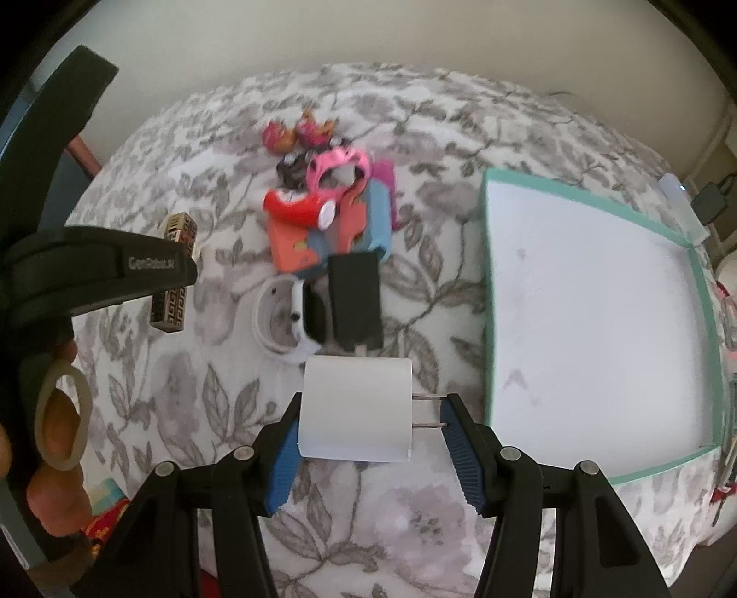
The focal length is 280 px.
In three-dimensional space, how far apart are the point at <362, 191> and the point at <475, 360>?
Answer:
14.1 centimeters.
What's the distance from my viewpoint to the point at <481, 539>?
Answer:
13.1 centimeters.
Give me the depth of the point at <362, 191>.
Answer:
19.1 centimeters.
What distance separates the point at <403, 164> from the camera?
Answer:
23.3 centimeters.
